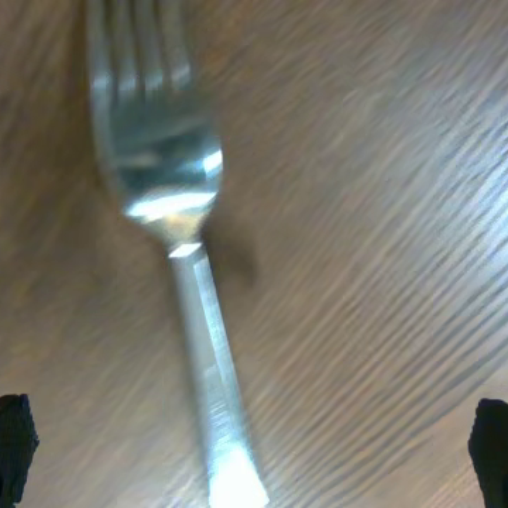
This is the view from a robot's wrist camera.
**How far are you from the utensil handle at pixel (234, 484)? Measure from the fingertips. Round it.**
0.09 meters.

**What movement along the gripper's own three axes takes its tips to the fork at pixel (154, 129)? Round it.**
0.03 meters left, 0.05 meters up and 0.05 meters forward.

